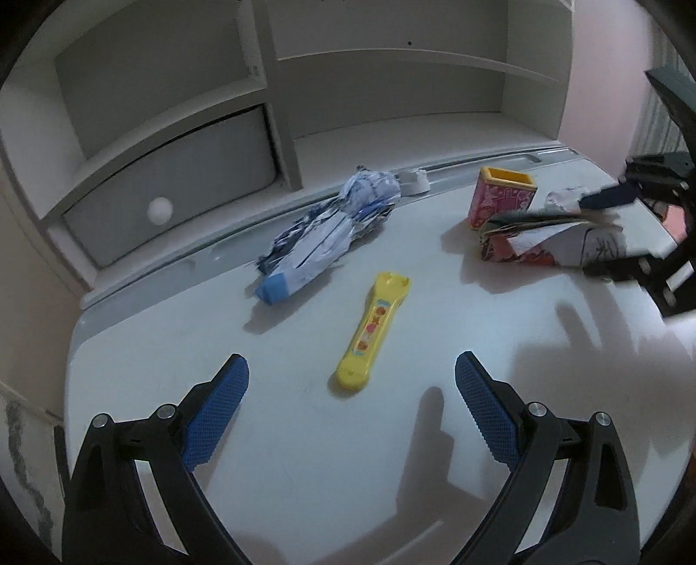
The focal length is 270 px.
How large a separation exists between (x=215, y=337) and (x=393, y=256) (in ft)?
0.415

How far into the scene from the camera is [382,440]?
0.107 metres

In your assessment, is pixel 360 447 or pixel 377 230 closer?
pixel 360 447

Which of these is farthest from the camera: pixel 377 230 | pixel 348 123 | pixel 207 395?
pixel 348 123

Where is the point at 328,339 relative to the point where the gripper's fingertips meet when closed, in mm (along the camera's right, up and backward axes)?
(-11, 4, -12)

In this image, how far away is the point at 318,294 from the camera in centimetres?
16.2

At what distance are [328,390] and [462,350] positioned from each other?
0.241 ft

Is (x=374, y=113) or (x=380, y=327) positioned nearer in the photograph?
(x=380, y=327)

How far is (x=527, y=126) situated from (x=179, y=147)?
0.566m

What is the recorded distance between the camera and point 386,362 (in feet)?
0.435

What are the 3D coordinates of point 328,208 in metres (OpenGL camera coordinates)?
(-0.013, 0.046, -0.163)

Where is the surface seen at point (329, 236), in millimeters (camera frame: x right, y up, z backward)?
(-11, 27, -152)

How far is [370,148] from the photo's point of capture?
0.287 m

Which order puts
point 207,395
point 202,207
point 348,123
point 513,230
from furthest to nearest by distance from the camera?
point 348,123
point 202,207
point 513,230
point 207,395

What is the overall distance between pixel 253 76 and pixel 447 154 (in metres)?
0.232

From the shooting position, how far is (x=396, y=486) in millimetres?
93

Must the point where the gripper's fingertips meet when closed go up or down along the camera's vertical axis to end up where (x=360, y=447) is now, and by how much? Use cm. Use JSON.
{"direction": "down", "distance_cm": 4.1}

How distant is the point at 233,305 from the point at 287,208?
9.8 centimetres

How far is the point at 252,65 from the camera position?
18.0 centimetres

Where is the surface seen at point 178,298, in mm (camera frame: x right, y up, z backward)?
(-125, -12, -168)

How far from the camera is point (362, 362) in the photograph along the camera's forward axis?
0.401 feet

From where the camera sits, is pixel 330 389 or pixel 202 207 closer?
pixel 330 389

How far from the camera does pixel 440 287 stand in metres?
0.159

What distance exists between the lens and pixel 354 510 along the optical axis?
0.284 ft

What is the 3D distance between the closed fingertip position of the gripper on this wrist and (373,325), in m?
0.018

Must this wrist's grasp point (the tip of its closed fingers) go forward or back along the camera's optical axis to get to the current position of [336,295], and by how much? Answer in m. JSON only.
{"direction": "forward", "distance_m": 0.030}

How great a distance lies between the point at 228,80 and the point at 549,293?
38.5 centimetres
